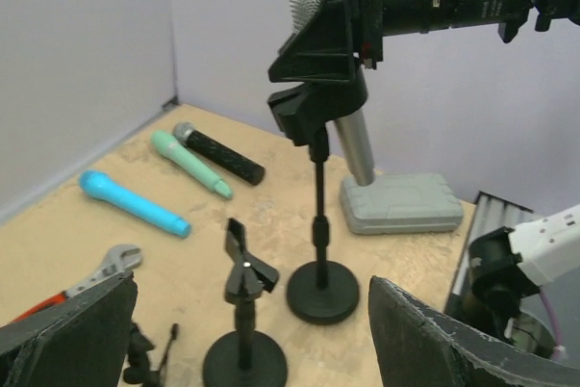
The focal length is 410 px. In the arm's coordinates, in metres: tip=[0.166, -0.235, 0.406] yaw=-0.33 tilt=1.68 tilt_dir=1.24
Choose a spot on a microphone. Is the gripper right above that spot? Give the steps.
Microphone: at (306, 7)
Where the gripper would land: below the picture
Error right in the picture ≈ 0.034 m
Error up in the picture ≈ 0.268 m
Picture right, in the arm's axes = (cos(yaw), sin(yaw)) = (cos(-0.33), sin(-0.33)) = (0.946, -0.324)
Picture up, in the arm's axes = (-sin(yaw), cos(yaw)) = (0.324, 0.946)
Move = error right × picture right + error up × picture up = 0.034 × (0.946, -0.324) + 0.268 × (0.324, 0.946) = (0.119, 0.243) m
Target = tip + move = (0.166, -0.235) + (0.119, 0.243) = (0.285, 0.008) m
Distance to move = √(0.119² + 0.243²) = 0.271 m
Lined up (within 0.02 m)? 0.271 ≥ 0.02, so no
